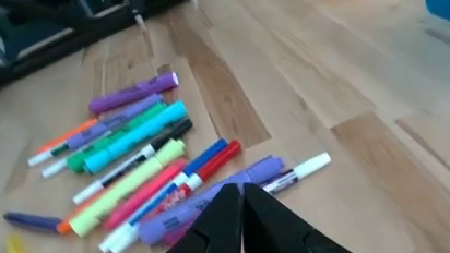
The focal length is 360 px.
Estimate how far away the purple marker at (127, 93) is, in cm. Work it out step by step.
True span ≈ 12.4 cm
Edges: (89, 107), (177, 77)
Span in pixels = √((177 − 89)² + (107 − 77)²) = 93 px
Distance from the camera = focal length × true span ÷ span in pixels = 360 × 12.4 ÷ 93 = 48.0 cm
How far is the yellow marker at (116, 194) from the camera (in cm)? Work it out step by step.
True span ≈ 12.3 cm
Edges: (73, 230), (181, 142)
Span in pixels = √((181 − 73)² + (230 − 142)²) = 139 px
Distance from the camera = focal length × true span ÷ span in pixels = 360 × 12.3 ÷ 139 = 31.9 cm
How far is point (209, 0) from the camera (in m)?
0.630
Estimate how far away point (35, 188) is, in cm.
39.8
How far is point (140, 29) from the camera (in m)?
0.648
